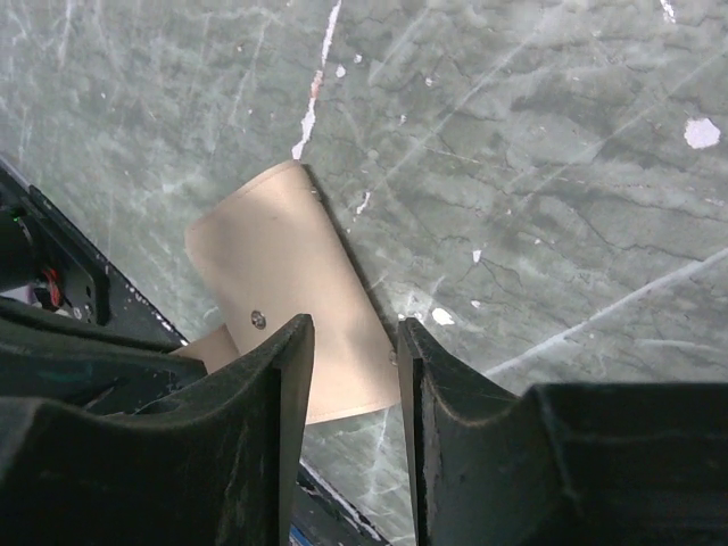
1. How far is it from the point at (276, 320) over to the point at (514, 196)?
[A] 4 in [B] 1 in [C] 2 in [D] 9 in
A
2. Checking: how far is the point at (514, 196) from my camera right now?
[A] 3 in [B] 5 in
B
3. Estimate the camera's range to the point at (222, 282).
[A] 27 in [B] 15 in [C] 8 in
C
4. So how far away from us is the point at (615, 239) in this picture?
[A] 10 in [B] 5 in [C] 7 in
B
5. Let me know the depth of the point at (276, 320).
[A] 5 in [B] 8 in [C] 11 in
B
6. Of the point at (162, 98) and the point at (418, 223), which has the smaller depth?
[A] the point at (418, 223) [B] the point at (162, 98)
A
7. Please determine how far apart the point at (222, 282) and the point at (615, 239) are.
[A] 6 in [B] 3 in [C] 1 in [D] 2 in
A
